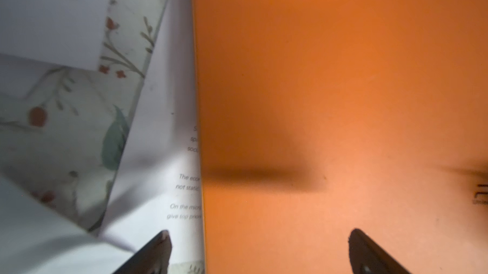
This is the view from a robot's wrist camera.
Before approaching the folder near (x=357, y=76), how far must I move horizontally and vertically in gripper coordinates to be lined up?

To line the gripper up with the folder near (x=357, y=76) in its own frame, it should move 6.2 cm to the right and 6.8 cm up.

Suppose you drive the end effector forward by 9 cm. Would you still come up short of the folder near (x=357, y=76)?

No

